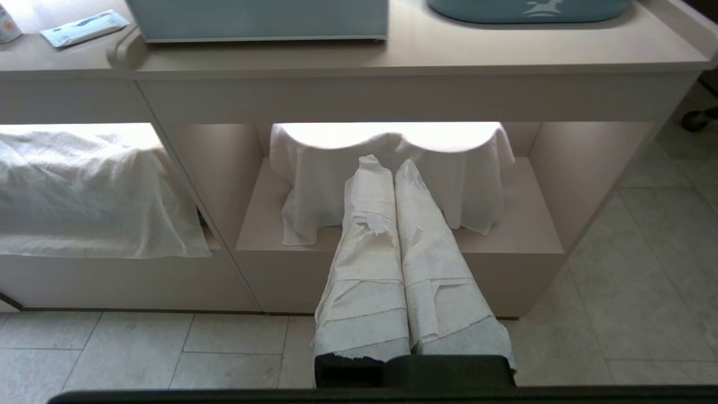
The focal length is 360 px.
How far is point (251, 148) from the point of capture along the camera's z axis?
1.037 metres

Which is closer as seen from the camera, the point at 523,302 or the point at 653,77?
the point at 653,77

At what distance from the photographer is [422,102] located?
0.565 meters

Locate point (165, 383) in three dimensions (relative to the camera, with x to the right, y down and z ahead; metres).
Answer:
(-0.586, 0.544, 1.088)

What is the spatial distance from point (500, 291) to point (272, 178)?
0.731 metres

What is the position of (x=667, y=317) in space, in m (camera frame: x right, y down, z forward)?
(1.009, 0.377, 1.187)

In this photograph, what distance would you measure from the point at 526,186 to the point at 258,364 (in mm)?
961

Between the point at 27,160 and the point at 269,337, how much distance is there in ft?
2.656

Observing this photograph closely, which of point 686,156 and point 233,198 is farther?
point 686,156

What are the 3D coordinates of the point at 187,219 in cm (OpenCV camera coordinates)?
(-43.4, 4.1, 90.9)

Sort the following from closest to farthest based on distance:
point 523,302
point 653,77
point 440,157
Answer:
point 653,77 → point 440,157 → point 523,302

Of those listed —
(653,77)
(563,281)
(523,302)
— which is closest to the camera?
(653,77)

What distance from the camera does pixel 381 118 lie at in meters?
0.596

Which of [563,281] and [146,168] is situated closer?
[146,168]

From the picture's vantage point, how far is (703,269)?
129.4cm

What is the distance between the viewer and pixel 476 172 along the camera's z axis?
2.639 ft

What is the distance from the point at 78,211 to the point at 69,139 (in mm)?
182

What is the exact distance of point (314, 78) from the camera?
540 millimetres

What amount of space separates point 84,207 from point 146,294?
352mm

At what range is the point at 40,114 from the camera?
0.610m

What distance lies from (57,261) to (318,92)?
938 millimetres

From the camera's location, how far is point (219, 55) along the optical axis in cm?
55.4

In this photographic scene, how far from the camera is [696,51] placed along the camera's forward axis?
0.519 m
